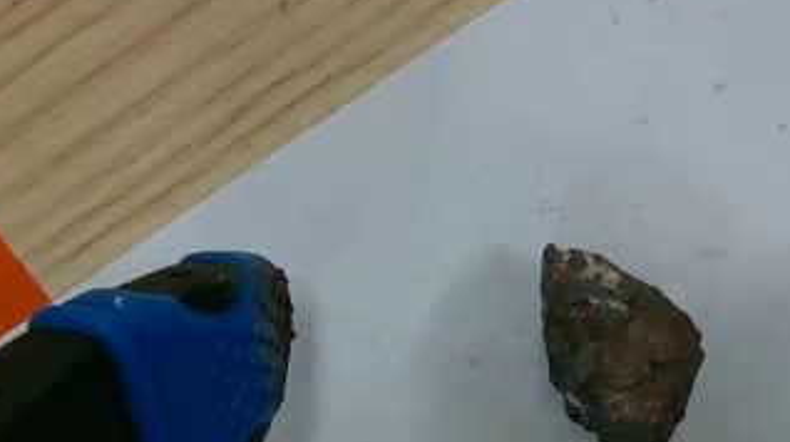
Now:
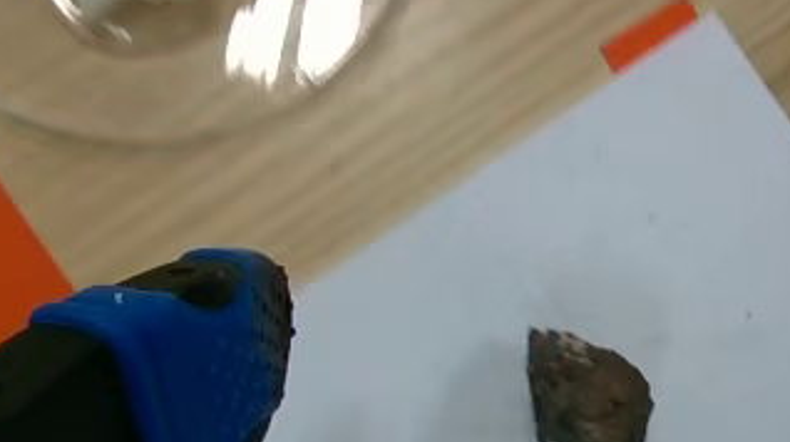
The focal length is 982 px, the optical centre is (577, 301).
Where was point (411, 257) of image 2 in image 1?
[391, 133]
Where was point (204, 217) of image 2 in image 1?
[110, 69]
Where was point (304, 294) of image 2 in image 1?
[253, 184]
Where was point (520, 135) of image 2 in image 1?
out of view
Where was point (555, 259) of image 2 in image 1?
[585, 142]
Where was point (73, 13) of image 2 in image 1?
out of view
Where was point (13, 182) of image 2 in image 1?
out of view
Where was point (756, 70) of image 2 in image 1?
out of view
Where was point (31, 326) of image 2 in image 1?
on the gripper
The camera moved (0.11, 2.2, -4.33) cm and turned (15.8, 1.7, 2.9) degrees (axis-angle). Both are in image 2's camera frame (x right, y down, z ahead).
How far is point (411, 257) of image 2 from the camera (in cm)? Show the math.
Match in image 1: (391, 133)
Lens distortion: small
Without the rotation = (391, 133) rotated by (-15.8, -1.7, -2.9) degrees = (361, 416)
Disparity in y = 416 − 257 = 159 px
Pixels from centre = 416 − 301 = 115 px
Depth = (focal length × move down − pixels from centre × move ahead) / disparity = (982 × 2.2 − 115 × (-4.33)) / 159 = (2160.4 − (-497.95)) / 159 = 2658.35 / 159 = 16.7 cm
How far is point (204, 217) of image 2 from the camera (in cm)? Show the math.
Match in image 1: (110, 69)
Lens distortion: small
Without the rotation = (110, 69) rotated by (-15.8, -1.7, -2.9) degrees = (81, 367)
Disparity in y = 367 − 217 = 150 px
Pixels from centre = 367 − 301 = 66 px
Depth = (focal length × move down − pixels from centre × move ahead) / disparity = (982 × 2.2 − 66 × (-4.33)) / 150 = (2160.4 − (-285.78)) / 150 = 2446.18 / 150 = 16.3 cm
